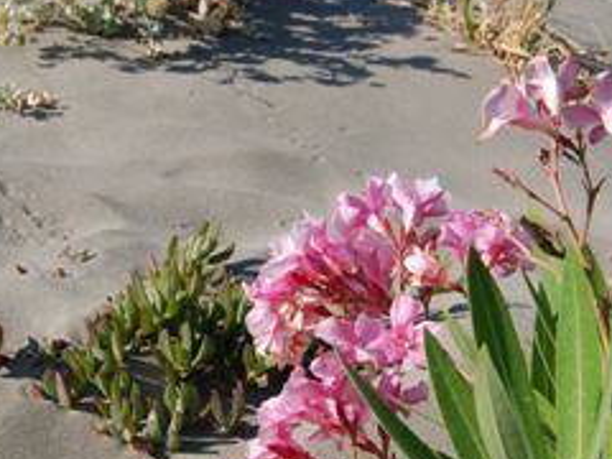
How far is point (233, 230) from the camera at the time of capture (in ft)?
12.0

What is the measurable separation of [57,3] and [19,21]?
147 millimetres

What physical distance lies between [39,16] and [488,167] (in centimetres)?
177

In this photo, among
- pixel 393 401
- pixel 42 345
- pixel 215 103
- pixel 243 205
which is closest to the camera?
pixel 393 401

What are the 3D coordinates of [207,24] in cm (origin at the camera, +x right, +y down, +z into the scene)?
(-35, -73, 496)

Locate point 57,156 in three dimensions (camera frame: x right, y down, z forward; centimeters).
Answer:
(-73, -21, 406)

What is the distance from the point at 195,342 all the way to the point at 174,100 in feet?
5.62

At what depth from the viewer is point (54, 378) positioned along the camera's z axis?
2.79m

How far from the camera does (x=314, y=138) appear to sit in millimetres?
4300

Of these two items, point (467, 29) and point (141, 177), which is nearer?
point (141, 177)

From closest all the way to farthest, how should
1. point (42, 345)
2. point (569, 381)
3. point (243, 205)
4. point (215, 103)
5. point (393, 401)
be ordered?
point (569, 381) < point (393, 401) < point (42, 345) < point (243, 205) < point (215, 103)

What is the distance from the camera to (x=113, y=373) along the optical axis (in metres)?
2.82

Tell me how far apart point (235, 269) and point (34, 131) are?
3.70ft

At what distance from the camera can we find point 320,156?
416 cm

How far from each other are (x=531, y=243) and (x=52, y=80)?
320 cm

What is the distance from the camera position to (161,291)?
9.88 feet

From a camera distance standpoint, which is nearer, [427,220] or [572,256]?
[572,256]

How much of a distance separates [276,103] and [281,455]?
10.4 feet

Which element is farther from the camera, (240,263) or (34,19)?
(34,19)

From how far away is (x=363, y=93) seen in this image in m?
4.70

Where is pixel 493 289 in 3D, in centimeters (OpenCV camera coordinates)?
(16, 5, 121)

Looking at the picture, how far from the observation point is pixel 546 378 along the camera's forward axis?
140 cm

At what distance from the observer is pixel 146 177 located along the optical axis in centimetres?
393
